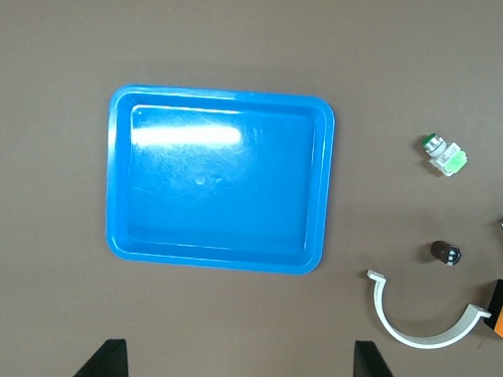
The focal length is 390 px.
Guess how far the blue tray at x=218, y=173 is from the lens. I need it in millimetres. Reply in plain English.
That's 599 mm.
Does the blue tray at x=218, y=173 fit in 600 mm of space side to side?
Yes
